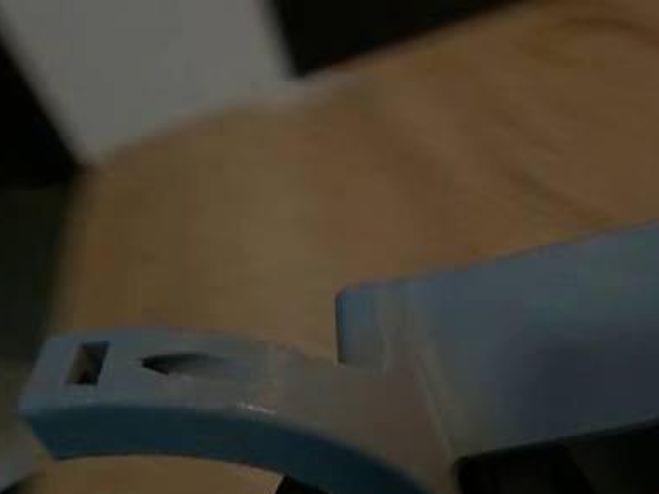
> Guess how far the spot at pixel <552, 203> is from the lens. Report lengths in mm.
306
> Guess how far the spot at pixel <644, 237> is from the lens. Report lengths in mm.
100
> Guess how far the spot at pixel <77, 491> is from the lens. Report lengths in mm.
242
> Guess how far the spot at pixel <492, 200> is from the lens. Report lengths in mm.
319
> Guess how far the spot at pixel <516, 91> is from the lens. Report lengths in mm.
397
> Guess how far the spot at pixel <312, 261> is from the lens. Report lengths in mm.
318
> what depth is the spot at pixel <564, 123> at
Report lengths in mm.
356
